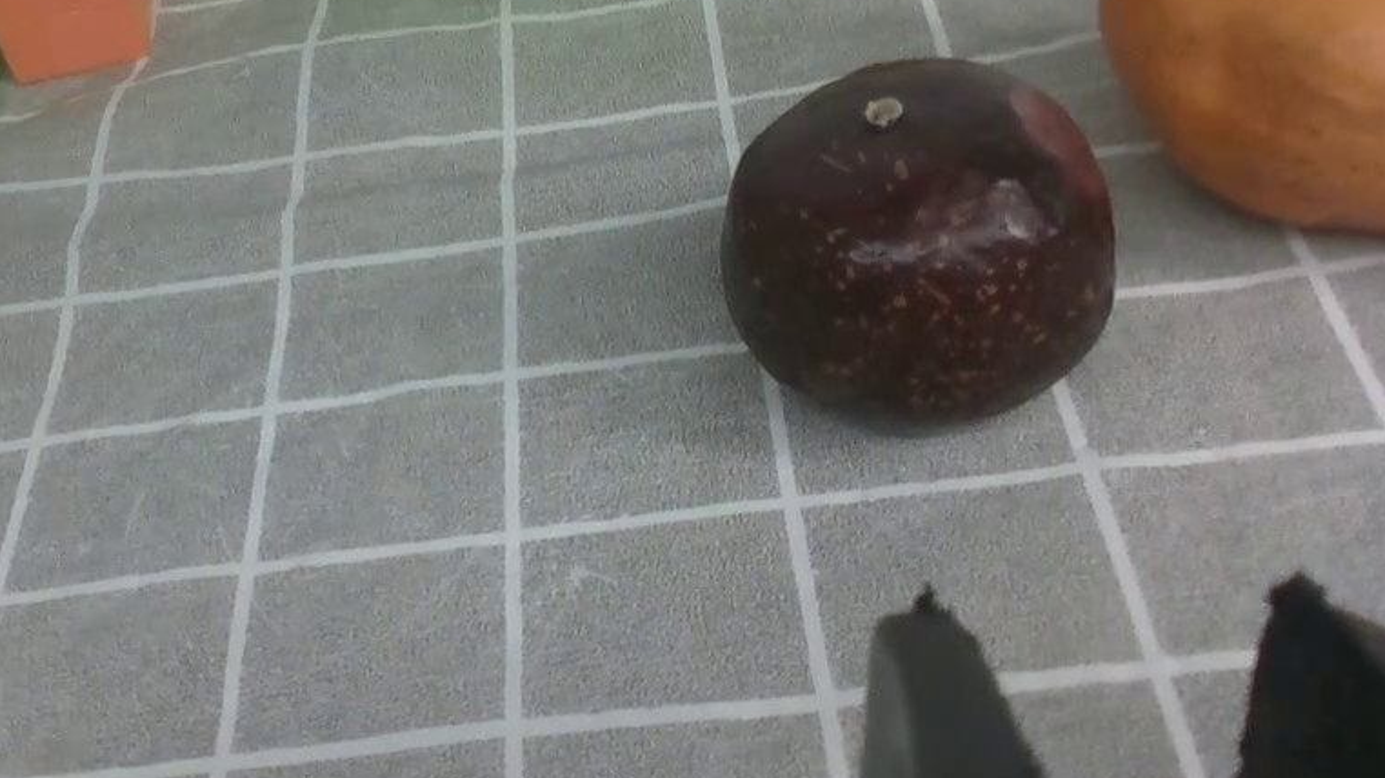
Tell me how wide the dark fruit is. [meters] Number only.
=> 0.062
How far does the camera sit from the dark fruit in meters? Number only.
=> 0.255
